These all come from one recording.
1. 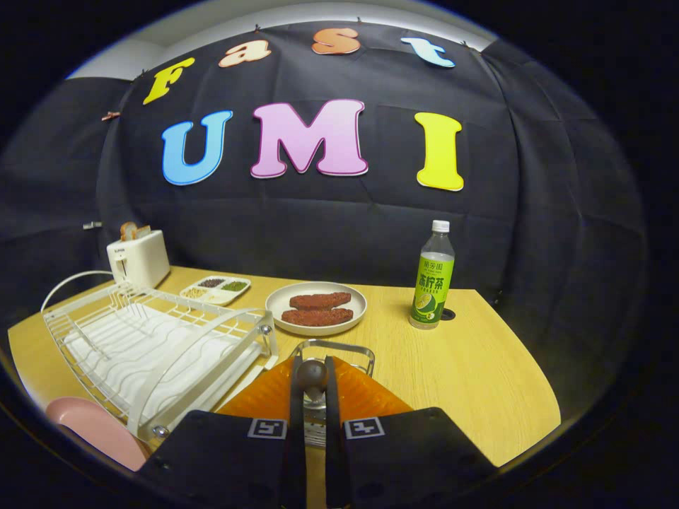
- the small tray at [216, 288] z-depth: 0.496 meters
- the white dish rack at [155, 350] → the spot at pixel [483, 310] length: 0.625 meters
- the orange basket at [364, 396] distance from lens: 0.089 meters
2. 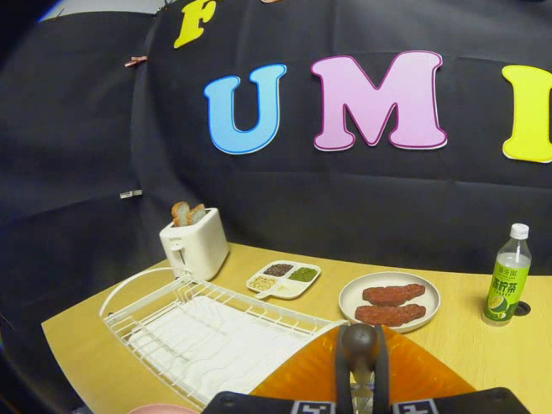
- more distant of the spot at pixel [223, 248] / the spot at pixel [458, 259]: the spot at pixel [223, 248]
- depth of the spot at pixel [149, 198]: 1.128 meters
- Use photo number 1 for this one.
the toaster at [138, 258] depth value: 0.422 meters
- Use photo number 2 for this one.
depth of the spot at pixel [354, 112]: 0.638 meters
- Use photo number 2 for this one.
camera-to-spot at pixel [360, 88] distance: 0.616 meters
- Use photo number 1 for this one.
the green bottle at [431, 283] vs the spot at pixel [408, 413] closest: the spot at pixel [408, 413]
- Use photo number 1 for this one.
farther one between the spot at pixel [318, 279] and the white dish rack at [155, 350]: the spot at pixel [318, 279]
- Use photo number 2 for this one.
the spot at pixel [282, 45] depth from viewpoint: 0.704 meters
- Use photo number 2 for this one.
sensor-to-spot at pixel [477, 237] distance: 0.549 meters
